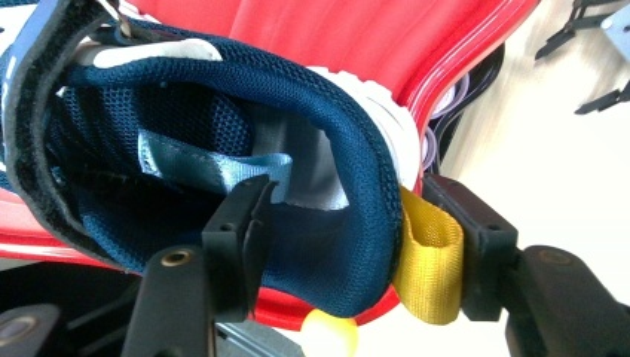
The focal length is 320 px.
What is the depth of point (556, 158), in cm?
40.7
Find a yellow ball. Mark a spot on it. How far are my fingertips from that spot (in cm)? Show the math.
Where the fingertips would meet: at (342, 200), depth: about 11.4 cm
Yellow ball: at (329, 332), depth: about 16.4 cm
Ahead = object depth - fingertip depth = 16.4 - 11.4 = 5.0 cm
Right of the fingertips: about -0.3 cm
Down from the fingertips: about 7.1 cm
Straight-line distance = sqrt(ahead^2 + right^2 + down^2) = sqrt(5.0^2 + (-0.3)^2 + 7.1^2) = 8.7 cm
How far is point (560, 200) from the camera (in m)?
0.41
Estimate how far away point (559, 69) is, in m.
0.40
